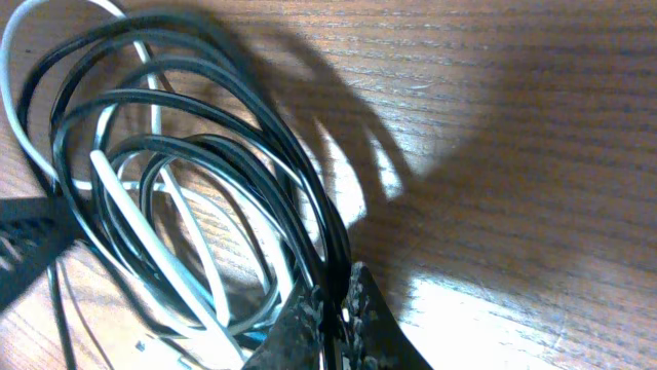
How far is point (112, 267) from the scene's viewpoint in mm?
169

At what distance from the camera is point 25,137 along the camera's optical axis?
0.171 m

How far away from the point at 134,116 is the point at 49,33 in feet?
0.194

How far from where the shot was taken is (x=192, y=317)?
0.144 meters

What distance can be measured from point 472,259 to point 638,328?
0.038 meters

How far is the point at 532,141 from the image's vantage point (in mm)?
77

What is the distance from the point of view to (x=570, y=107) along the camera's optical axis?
7.2 cm

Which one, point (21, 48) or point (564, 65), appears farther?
point (21, 48)

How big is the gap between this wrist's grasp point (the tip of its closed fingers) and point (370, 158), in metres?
0.044

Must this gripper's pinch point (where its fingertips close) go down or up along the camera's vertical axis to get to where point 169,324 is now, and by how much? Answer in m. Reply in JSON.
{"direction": "down", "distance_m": 0.033}

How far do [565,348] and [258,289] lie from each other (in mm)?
95

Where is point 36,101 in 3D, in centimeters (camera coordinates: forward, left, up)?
(16.2, 14.2, 4.0)

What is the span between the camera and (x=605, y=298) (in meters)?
0.078

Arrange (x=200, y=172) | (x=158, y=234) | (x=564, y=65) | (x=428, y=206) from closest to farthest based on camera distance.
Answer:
(x=564, y=65) < (x=428, y=206) < (x=200, y=172) < (x=158, y=234)

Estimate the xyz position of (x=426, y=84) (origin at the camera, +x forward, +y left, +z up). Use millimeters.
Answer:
(84, -26, 25)

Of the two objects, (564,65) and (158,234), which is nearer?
(564,65)

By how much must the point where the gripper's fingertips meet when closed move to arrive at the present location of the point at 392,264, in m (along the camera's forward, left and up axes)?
(0.005, -0.020, 0.011)

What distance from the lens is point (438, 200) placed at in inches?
3.53

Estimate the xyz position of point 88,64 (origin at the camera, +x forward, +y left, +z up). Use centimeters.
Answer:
(13.4, 9.6, 4.8)

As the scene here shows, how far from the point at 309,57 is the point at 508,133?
56mm

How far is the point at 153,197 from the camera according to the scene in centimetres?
13.9

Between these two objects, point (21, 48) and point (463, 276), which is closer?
point (463, 276)

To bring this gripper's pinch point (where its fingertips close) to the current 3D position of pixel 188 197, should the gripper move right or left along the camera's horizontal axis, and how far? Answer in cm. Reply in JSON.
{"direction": "left", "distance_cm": 5.3}

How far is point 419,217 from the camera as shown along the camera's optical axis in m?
0.093

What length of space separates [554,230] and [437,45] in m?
0.053

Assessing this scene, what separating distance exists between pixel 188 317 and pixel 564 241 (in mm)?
142

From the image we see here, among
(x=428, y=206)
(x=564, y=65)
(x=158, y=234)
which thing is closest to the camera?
(x=564, y=65)
